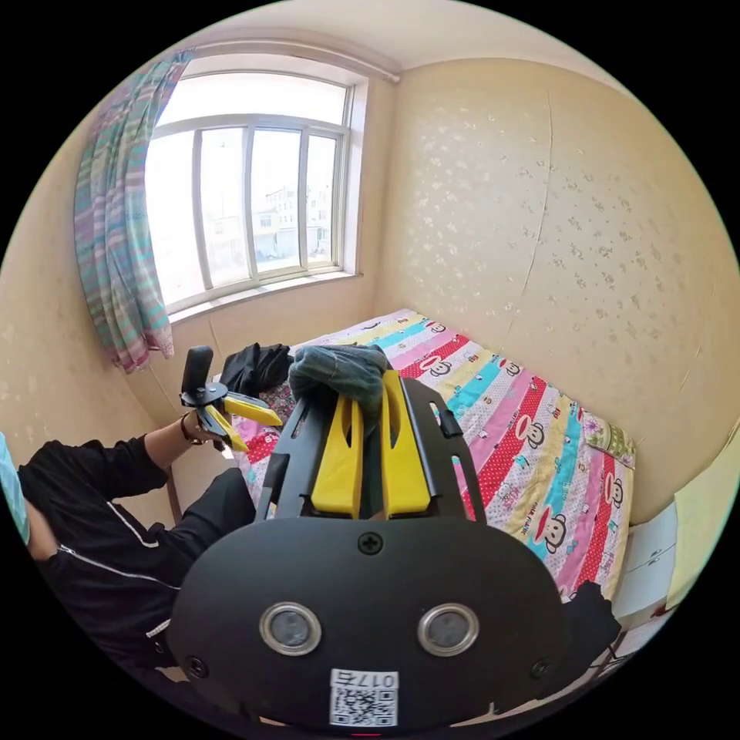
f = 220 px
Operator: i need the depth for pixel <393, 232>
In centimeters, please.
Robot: ~158.7 cm.
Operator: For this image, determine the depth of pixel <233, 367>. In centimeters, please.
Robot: ~91.3 cm.
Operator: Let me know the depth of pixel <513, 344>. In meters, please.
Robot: ~1.259 m.
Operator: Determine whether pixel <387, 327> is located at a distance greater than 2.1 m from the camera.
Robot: No.
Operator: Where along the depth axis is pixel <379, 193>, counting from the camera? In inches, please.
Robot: ~56.1 in.
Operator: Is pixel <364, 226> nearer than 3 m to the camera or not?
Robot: Yes.
